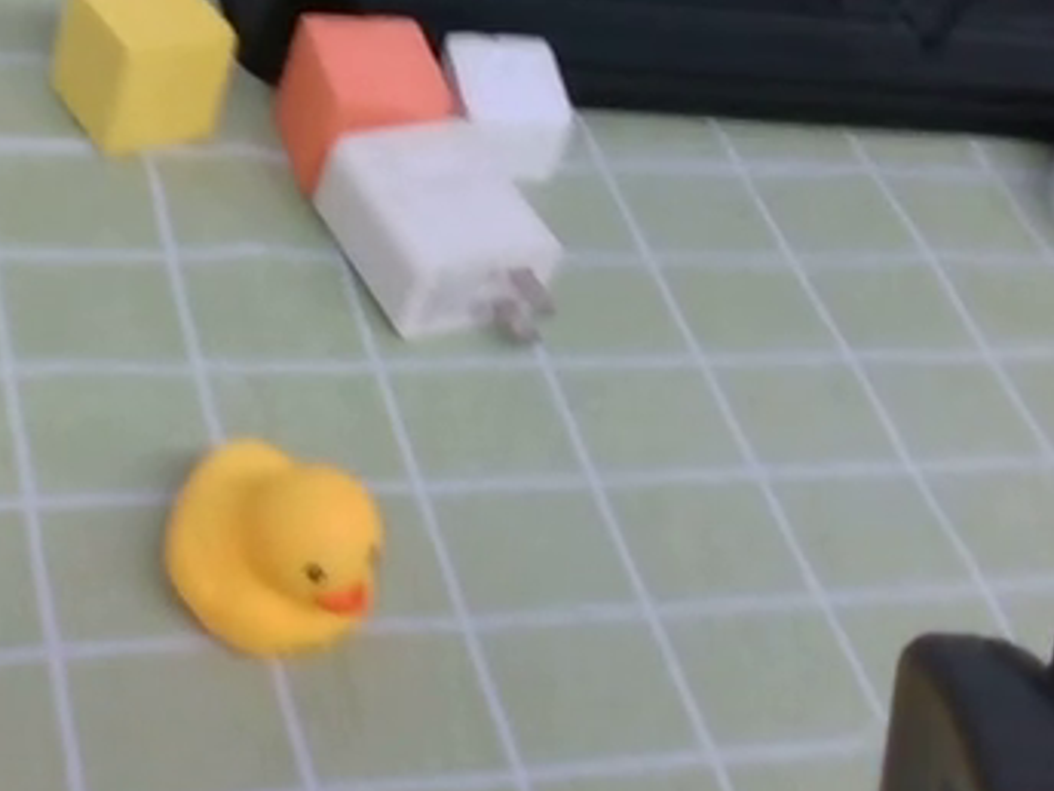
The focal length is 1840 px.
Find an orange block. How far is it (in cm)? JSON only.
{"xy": [356, 72], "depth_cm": 50.2}
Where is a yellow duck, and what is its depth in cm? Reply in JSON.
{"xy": [274, 547], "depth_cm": 38.3}
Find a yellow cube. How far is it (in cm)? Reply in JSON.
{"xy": [145, 50], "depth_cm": 48.4}
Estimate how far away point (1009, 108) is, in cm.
61.4
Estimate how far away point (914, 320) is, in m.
0.541
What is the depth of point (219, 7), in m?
0.567
